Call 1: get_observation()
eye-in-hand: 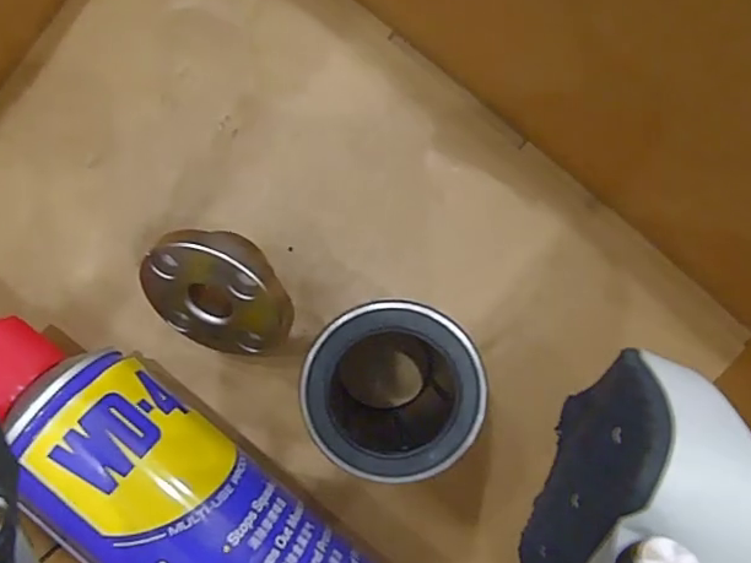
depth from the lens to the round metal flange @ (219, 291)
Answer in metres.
0.205
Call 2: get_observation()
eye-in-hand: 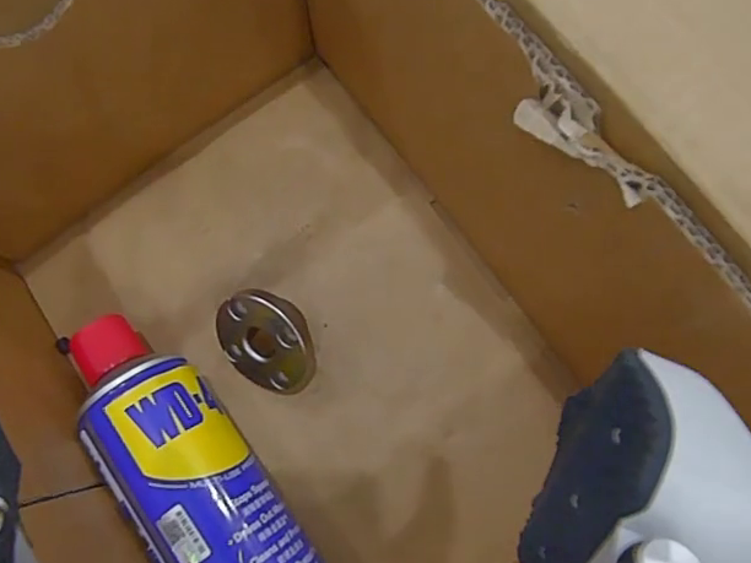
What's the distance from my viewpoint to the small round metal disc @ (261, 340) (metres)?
0.297
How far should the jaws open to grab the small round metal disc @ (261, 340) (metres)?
0.059
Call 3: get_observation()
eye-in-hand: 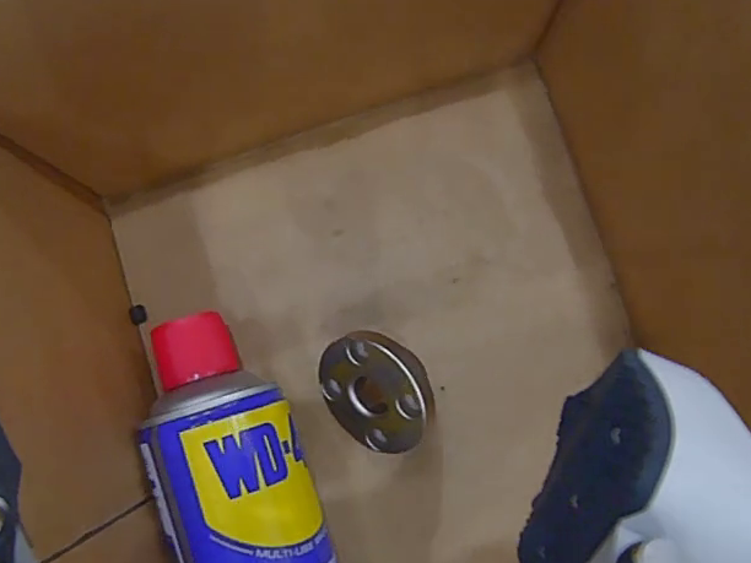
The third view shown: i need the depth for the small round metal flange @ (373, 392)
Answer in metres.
0.249
